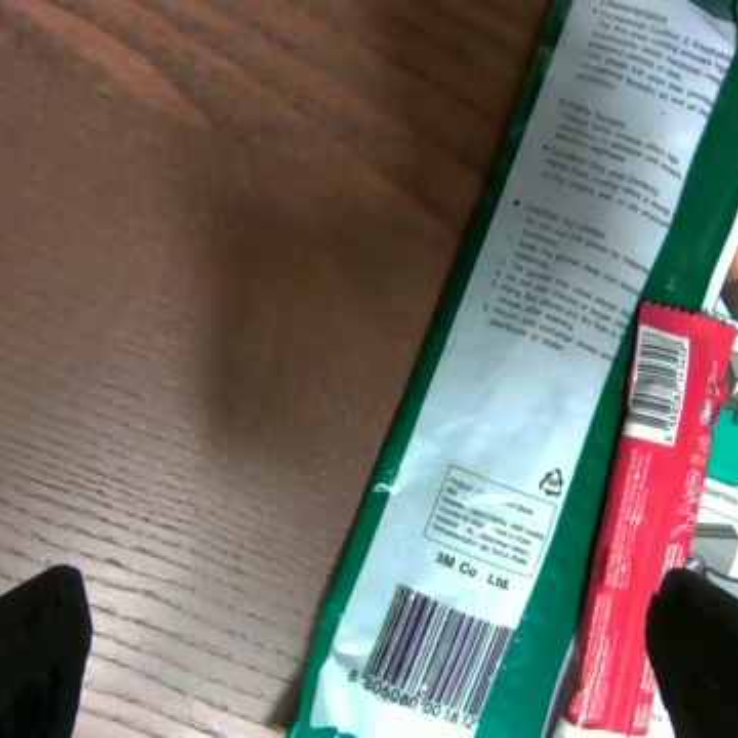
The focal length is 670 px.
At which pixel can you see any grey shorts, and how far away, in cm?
Grey shorts not visible.

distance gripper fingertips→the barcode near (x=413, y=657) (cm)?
10.8 centimeters.

